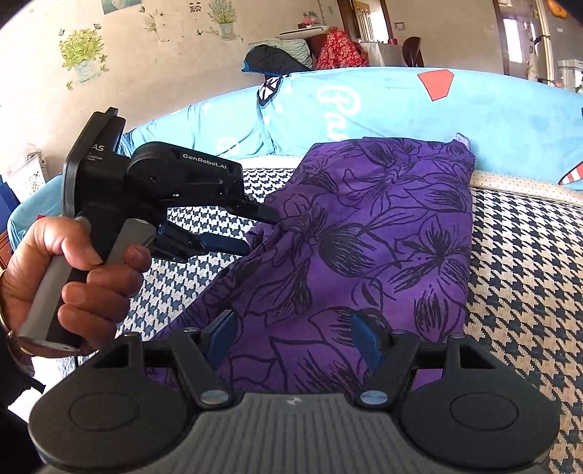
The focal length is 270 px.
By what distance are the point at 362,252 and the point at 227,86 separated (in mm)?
2241

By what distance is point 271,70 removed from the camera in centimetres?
171.4

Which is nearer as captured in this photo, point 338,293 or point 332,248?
point 338,293

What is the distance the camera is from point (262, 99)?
49.6cm

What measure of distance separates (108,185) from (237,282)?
0.133m

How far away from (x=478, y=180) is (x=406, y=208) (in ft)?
0.620

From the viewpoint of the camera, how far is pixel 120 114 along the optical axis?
1370 mm

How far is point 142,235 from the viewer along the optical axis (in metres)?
0.177

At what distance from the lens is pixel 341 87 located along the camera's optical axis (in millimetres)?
407

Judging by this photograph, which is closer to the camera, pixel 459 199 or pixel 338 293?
pixel 338 293

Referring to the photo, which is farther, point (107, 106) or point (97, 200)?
point (107, 106)

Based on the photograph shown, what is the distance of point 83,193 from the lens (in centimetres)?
14.5

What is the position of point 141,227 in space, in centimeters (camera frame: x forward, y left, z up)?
(17.8, 11.2, 1.9)

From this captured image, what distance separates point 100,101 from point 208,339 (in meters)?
1.959

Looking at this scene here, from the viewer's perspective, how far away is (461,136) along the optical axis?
31.2 centimetres

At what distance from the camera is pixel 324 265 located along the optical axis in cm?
23.3

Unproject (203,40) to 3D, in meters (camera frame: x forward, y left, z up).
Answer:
(1.579, 0.718, 1.692)

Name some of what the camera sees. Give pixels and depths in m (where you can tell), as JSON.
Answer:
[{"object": "houndstooth cushion", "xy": [528, 277]}, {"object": "purple garment", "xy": [365, 233], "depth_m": 0.237}, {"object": "blue cover", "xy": [400, 105], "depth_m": 0.365}]
